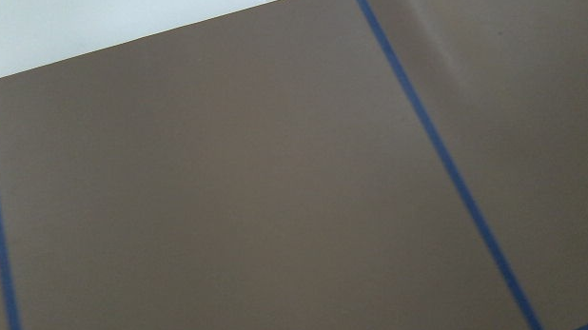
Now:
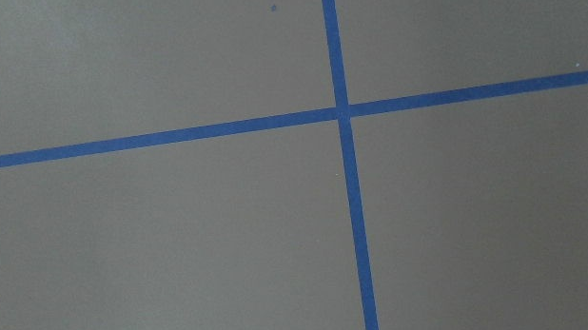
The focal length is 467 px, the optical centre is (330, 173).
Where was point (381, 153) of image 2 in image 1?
out of view
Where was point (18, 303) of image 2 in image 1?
out of view
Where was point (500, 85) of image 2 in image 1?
out of view
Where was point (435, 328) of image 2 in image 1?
out of view
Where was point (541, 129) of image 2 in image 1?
out of view
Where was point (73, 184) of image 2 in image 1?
out of view
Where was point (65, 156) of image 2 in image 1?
out of view
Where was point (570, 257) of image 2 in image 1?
out of view
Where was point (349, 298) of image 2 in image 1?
out of view
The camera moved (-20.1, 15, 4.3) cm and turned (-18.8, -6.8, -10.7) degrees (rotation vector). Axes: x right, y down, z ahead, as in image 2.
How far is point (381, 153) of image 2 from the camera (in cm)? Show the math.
In image 1: out of view, so can't triangulate
Depth: about 36.4 cm
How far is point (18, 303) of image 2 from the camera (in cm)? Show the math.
In image 1: out of view, so can't triangulate
Depth: about 37.6 cm
